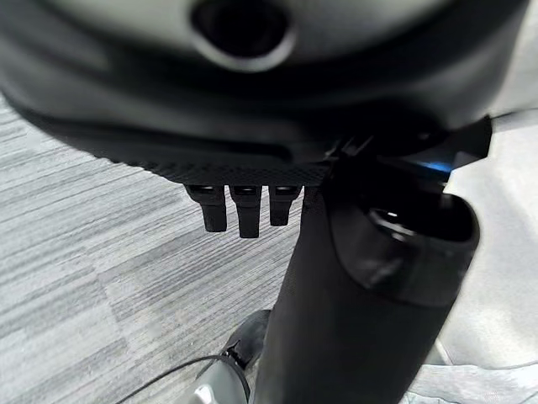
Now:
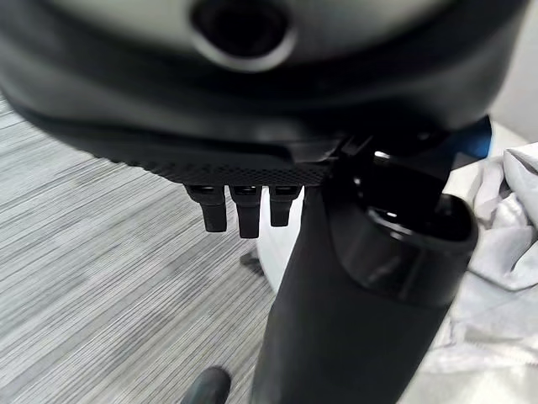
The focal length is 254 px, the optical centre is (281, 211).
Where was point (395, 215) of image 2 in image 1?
on the gripper
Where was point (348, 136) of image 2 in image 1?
on the gripper
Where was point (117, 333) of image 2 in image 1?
[184, 256]
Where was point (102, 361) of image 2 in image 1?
[169, 277]
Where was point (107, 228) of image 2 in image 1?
hidden
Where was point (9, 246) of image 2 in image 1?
hidden
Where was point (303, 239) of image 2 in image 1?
on the gripper
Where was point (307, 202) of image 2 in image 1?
on the gripper
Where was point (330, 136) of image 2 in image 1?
on the gripper
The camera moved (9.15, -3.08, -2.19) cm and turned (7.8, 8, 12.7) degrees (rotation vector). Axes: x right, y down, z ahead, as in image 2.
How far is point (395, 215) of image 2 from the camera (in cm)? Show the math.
Match in image 1: it moves with the camera, so can't triangulate
Depth by eye ~ 6.9 cm
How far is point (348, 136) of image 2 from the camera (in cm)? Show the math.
Match in image 1: it moves with the camera, so can't triangulate
Depth by eye ~ 6.4 cm
